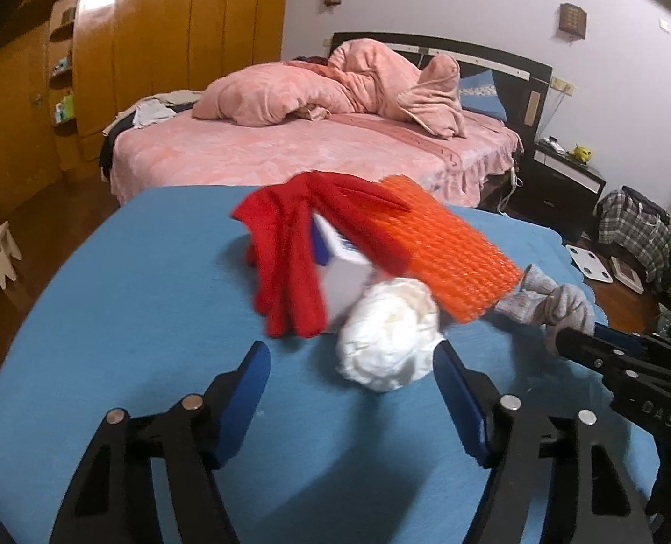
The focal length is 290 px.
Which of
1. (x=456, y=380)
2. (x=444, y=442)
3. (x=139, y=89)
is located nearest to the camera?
(x=456, y=380)

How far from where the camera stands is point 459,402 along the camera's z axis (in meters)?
0.078

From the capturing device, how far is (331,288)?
0.488ft

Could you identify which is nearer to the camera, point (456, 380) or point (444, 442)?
point (456, 380)

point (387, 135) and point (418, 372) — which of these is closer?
point (418, 372)

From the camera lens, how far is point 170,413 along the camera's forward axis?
0.213 feet

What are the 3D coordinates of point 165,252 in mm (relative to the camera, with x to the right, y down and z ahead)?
(-157, -19, 232)

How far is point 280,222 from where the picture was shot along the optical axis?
18.0 cm

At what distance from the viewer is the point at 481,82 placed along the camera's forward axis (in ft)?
4.613

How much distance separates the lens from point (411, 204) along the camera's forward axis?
192 millimetres

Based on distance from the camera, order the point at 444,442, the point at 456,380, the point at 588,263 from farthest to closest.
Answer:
the point at 588,263 → the point at 444,442 → the point at 456,380

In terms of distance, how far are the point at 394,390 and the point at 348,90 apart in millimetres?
1121

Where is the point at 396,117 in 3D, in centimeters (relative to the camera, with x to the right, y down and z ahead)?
(21.8, -56.8, 93.0)

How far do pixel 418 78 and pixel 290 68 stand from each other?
19.02 inches

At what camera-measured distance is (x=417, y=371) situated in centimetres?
13.2

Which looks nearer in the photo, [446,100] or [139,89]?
[446,100]

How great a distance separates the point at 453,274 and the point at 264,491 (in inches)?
5.78

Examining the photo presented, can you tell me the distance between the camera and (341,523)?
0.092 m

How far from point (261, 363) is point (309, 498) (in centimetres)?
7.1

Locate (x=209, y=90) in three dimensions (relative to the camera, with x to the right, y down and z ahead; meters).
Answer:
(-0.478, -0.671, 0.834)

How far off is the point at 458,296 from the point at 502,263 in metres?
0.047

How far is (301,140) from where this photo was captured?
65.4cm
